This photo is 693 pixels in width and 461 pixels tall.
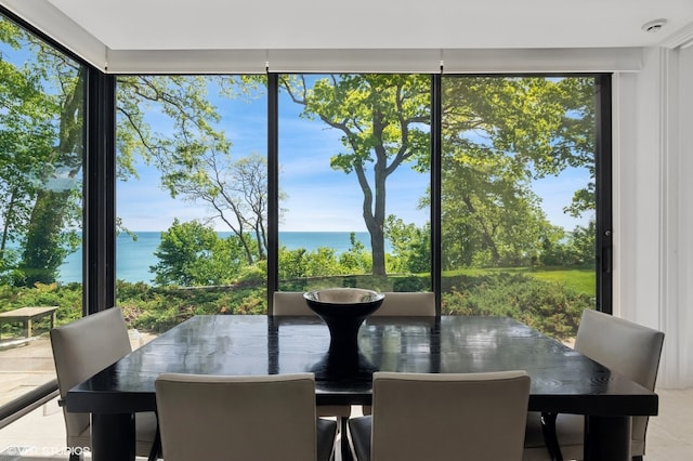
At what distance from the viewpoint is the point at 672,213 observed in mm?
2914

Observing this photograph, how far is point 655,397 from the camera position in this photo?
1.12 m

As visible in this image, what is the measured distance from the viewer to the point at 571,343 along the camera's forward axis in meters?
3.29

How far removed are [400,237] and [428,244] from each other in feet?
0.75

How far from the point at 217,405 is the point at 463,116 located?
2918 millimetres

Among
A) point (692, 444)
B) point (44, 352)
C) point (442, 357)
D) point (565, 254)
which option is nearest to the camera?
point (442, 357)

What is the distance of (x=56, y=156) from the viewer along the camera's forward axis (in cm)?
279

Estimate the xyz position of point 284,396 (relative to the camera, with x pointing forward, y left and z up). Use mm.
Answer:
(963, 146, -390)

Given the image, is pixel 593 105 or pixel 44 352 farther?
pixel 593 105

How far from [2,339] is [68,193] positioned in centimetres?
106

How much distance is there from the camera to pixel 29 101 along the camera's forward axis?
8.32ft

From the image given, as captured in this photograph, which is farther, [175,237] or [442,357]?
[175,237]

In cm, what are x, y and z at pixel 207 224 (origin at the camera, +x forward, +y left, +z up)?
(331, 112, 5)

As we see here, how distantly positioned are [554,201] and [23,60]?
379 cm

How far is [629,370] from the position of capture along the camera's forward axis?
1.50 m

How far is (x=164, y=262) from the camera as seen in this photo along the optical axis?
10.9 feet

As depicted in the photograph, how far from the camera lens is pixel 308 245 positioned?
10.8 ft

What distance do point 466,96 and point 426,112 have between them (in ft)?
1.12

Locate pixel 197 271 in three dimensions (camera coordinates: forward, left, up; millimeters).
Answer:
(3332, 1210, -330)

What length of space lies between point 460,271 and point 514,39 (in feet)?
5.57

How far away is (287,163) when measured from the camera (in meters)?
3.26

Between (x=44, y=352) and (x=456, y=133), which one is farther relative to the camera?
(x=456, y=133)

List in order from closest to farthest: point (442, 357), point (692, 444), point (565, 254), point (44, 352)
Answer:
point (442, 357) → point (692, 444) → point (44, 352) → point (565, 254)
